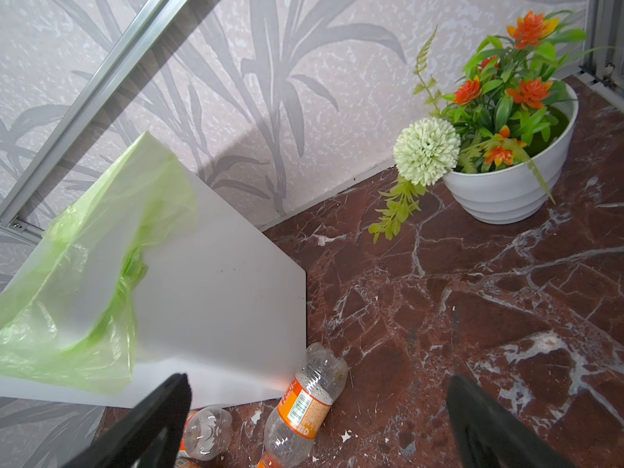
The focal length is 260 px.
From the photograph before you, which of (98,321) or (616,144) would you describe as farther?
(616,144)

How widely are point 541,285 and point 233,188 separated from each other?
0.566 m

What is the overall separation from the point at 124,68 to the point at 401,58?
421 mm

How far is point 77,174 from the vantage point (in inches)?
23.39

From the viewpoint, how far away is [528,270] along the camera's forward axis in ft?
0.958

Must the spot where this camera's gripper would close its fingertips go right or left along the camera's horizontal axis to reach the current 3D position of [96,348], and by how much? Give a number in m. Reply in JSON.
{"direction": "left", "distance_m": 0.154}

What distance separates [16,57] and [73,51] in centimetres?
9.8

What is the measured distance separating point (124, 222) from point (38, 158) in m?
0.499

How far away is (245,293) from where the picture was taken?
0.321 meters

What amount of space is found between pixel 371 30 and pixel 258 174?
32.5 centimetres

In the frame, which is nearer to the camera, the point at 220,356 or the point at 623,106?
the point at 220,356

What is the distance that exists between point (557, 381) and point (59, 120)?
817 mm

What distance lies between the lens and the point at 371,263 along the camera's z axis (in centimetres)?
42.0

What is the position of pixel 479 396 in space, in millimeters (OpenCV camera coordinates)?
(50, 45, 78)

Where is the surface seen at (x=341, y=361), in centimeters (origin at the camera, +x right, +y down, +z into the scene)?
(3.9, 15.6, 34.2)

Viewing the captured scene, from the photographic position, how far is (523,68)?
229 millimetres

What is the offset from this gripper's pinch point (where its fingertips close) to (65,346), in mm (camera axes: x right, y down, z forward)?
(-165, 19, 84)

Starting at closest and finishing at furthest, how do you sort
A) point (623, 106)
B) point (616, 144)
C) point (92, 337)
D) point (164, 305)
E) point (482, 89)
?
point (92, 337) → point (164, 305) → point (482, 89) → point (616, 144) → point (623, 106)

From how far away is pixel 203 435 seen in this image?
1.232ft

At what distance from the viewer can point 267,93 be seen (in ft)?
1.516

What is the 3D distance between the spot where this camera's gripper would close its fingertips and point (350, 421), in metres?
0.286

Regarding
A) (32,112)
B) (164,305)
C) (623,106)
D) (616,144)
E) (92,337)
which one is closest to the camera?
(92,337)

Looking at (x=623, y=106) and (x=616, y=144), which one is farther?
(x=623, y=106)

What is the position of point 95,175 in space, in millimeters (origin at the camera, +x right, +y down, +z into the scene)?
(-486, -123, 597)

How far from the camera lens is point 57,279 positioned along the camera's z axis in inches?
7.17

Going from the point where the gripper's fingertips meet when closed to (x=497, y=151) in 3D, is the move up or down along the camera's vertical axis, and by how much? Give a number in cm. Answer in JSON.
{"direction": "up", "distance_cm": 12.4}

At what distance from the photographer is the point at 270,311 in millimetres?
351
